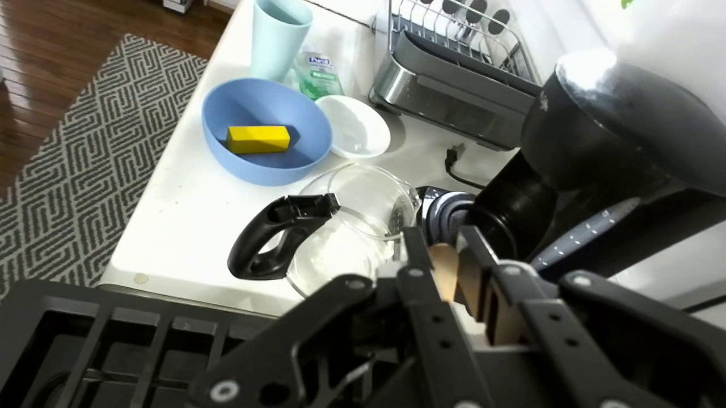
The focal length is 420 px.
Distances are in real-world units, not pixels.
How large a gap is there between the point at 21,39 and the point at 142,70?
449 mm

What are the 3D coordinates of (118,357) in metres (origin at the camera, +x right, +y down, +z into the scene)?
(-0.227, 0.138, 0.382)

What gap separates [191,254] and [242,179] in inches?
4.97

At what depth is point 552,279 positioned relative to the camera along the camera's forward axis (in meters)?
0.480

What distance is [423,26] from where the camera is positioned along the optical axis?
3.085 feet

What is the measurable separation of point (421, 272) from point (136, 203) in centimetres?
158.5

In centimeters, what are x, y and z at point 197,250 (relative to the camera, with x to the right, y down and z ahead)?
(-19.1, 4.9, 47.2)

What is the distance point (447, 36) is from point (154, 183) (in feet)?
2.413

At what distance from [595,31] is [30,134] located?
5.791 feet

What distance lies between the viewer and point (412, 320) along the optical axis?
97 mm

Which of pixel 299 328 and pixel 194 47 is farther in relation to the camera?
pixel 194 47

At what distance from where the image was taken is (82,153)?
151.5 cm

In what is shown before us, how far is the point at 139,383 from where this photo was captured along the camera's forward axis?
0.345m

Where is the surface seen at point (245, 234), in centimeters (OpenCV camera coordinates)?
(-11.4, 2.6, 39.4)

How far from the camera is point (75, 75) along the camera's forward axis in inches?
67.37

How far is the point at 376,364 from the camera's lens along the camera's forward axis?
444 millimetres

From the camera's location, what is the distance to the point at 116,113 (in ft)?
5.489

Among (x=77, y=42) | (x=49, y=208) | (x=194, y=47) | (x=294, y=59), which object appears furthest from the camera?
(x=194, y=47)

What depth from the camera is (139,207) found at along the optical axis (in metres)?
0.478

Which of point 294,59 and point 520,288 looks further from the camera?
point 294,59

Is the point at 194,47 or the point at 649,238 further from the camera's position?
the point at 194,47

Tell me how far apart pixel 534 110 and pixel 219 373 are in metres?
0.419

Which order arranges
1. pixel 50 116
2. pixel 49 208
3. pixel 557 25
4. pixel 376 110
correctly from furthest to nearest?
pixel 50 116 > pixel 49 208 > pixel 557 25 > pixel 376 110
